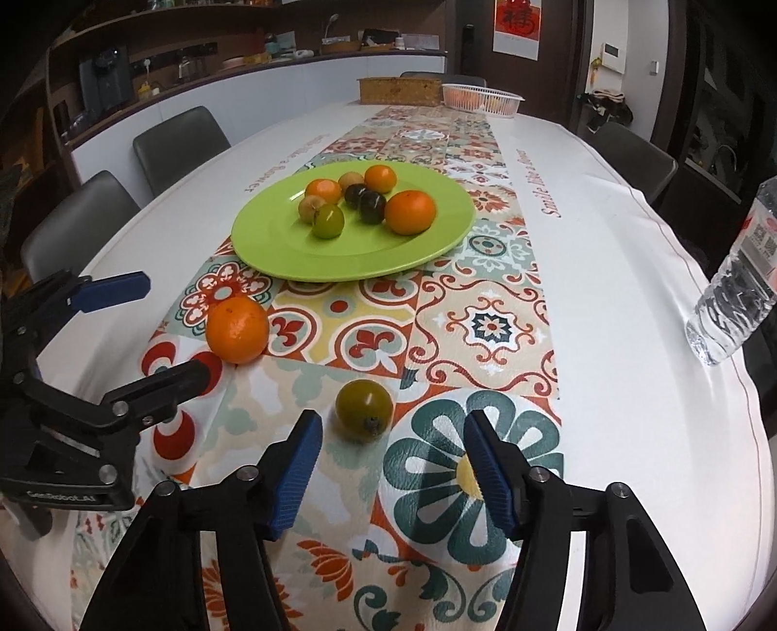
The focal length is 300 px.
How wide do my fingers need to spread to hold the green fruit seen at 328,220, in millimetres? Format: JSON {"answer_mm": 25}
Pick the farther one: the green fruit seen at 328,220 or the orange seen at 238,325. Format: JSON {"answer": "green fruit"}
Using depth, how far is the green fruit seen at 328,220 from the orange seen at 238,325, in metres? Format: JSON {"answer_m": 0.116}
